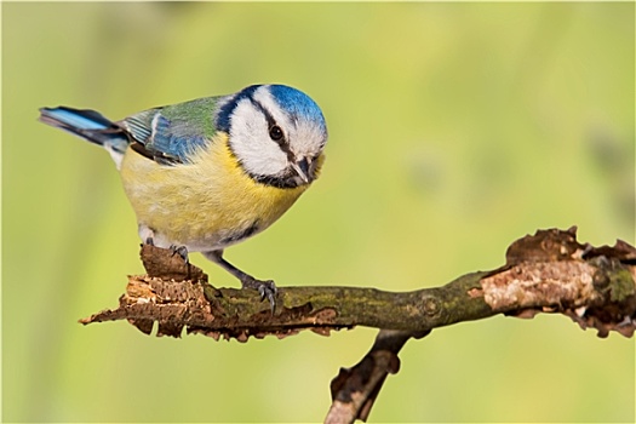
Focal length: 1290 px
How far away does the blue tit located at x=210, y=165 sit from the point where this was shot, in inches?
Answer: 18.4 in
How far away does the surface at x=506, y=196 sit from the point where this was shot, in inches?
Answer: 22.2 in
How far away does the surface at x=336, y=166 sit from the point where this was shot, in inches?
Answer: 22.3 in
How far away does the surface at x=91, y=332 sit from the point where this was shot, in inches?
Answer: 21.9 in
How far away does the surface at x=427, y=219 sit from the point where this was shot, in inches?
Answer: 22.3 in
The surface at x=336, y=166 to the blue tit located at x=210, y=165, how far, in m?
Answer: 0.110 m
